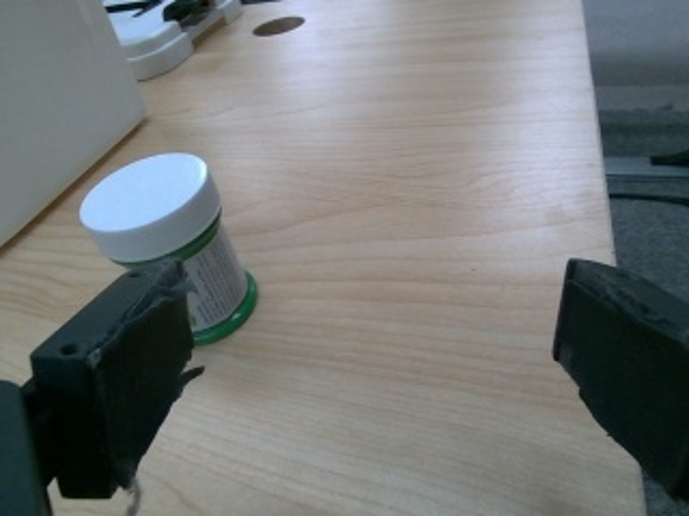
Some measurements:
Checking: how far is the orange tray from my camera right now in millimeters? I can't answer that: there isn't an orange tray in the photo.
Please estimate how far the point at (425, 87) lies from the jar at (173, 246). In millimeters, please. approx. 201 mm
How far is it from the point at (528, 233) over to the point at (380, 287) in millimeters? approx. 59 mm
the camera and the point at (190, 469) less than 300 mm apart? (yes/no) yes
